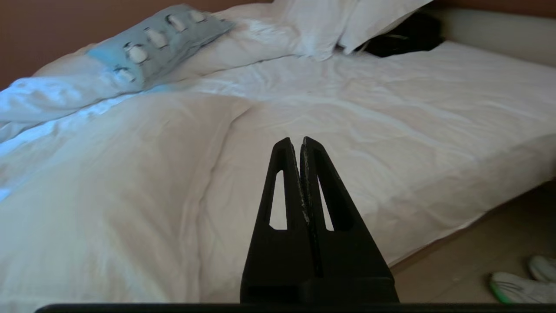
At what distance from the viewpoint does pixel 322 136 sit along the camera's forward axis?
0.831m

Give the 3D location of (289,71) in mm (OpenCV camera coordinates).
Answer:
(46, -394, 1272)

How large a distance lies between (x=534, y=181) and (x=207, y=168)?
3.205 ft

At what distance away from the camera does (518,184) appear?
81.5 centimetres

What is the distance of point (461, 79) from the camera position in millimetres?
996

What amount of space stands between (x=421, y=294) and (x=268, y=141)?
783 millimetres

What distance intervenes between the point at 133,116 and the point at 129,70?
607 millimetres

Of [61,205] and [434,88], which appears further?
[434,88]

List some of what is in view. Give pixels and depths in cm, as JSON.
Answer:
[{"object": "bed", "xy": [304, 109], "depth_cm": 98.0}, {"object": "penguin pillow", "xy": [158, 41], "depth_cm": 120.4}]

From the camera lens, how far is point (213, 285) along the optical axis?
21.55 inches

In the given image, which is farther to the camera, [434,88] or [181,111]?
[434,88]

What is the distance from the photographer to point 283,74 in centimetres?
125.5

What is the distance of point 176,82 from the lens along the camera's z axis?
1332 mm

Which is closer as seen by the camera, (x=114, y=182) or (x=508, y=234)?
(x=114, y=182)

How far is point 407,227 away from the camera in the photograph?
691mm

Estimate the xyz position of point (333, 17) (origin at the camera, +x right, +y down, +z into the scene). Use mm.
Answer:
(248, -639, 1267)

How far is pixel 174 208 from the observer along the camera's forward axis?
549mm

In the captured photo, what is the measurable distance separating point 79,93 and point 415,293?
1.560 meters
